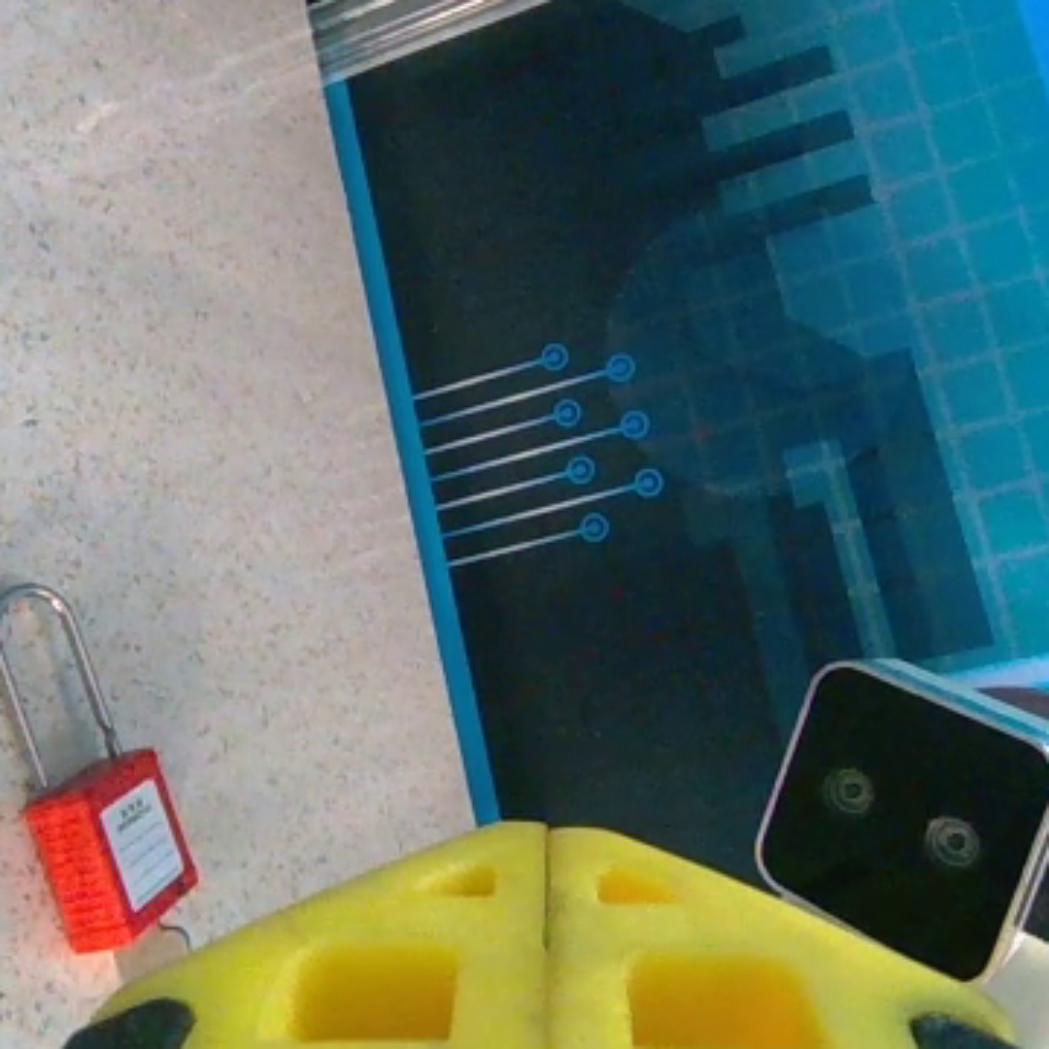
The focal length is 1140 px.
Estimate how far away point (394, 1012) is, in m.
0.07
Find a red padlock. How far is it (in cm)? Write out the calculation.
Position in the image: (106, 829)
Opposite edges: (21, 587), (141, 930)
Apparent size = √((141 - 21)² + (930 - 587)²) = 363 px
True size ≈ 10.6 cm
Depth = focal length · true size / apparent size = 1140 · 10.6 / 363 = 33.3 cm
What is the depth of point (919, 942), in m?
0.18
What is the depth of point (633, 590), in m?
0.69
